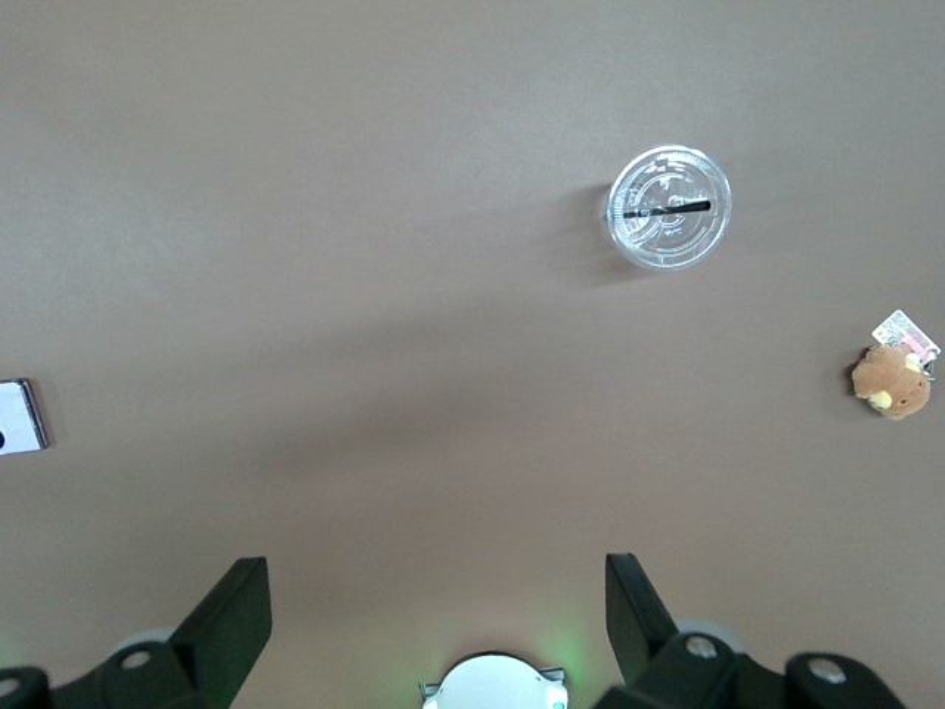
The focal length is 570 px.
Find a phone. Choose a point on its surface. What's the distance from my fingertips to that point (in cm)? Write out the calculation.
Where the fingertips would meet: pixel (438, 565), depth ≈ 16.4 cm
Phone: pixel (18, 415), depth ≈ 64.7 cm
Forward = object depth - fingertip depth = 64.7 - 16.4 = 48.3 cm
Right of the fingertips ≈ -51.3 cm
Down from the fingertips ≈ 0.8 cm
Distance = sqrt(forward^2 + right^2 + down^2) = sqrt(48.3^2 + (-51.3)^2 + 0.8^2) = 70.5 cm
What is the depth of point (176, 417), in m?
0.659
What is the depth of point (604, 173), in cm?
57.8
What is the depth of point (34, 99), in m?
0.581
